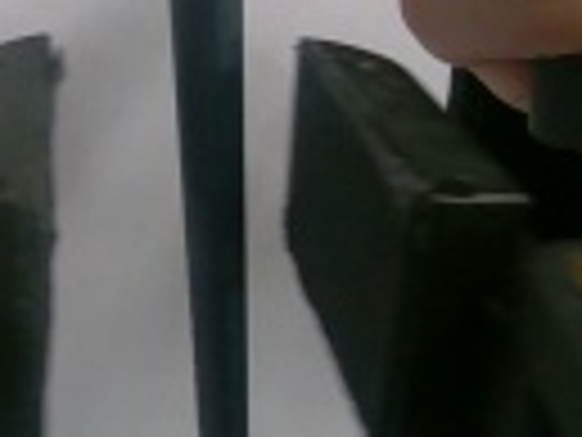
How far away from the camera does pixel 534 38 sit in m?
0.181

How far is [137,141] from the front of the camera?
260mm

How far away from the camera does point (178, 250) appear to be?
25.3cm

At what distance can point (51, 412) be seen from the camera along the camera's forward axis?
7.82 inches

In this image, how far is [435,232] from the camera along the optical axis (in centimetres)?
7.8

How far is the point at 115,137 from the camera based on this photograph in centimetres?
25.4

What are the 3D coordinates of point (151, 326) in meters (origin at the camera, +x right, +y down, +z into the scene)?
(-0.033, 0.025, 0.232)

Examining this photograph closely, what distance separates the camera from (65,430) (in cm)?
20.0

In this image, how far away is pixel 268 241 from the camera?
277mm

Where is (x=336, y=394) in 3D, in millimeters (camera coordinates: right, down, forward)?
(10, 46, 272)
